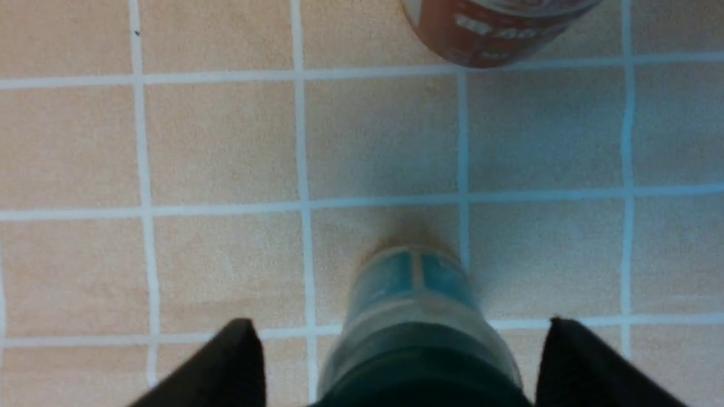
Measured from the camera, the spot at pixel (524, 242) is 18.1 cm away.
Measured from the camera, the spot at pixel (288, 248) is 18.6 cm away.
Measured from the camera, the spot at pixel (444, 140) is 18.1 cm away.
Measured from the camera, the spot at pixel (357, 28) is 18.1 cm away.
